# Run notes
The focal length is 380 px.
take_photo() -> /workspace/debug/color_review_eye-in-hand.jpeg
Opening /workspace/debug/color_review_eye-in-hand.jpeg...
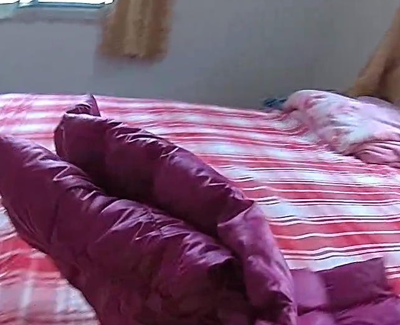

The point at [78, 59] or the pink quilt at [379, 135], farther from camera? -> point at [78, 59]
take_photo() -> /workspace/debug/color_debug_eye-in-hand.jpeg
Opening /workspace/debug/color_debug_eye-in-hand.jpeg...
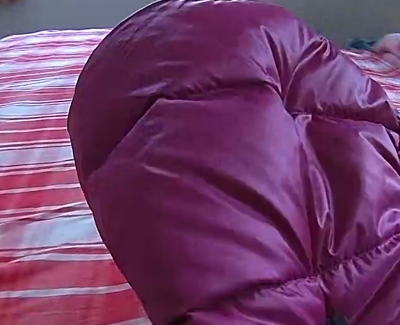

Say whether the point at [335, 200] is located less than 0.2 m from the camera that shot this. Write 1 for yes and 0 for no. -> 1
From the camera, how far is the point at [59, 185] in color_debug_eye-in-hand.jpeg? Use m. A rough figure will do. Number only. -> 0.4
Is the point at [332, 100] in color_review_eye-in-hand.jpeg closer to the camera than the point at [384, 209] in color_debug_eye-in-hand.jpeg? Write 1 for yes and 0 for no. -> 0
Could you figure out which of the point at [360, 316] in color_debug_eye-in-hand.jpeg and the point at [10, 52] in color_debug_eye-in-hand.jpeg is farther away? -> point at [10, 52] in color_debug_eye-in-hand.jpeg
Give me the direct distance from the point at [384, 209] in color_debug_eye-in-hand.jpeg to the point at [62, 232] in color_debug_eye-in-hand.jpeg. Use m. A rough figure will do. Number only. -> 0.3
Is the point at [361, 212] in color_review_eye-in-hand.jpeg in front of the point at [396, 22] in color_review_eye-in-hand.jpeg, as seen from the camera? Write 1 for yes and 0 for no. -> 1
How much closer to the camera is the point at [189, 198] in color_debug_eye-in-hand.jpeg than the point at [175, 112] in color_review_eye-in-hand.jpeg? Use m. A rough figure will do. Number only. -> 1.1
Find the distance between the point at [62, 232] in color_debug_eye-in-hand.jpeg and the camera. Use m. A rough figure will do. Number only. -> 0.3
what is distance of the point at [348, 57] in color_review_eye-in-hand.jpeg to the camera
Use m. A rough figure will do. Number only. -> 1.9
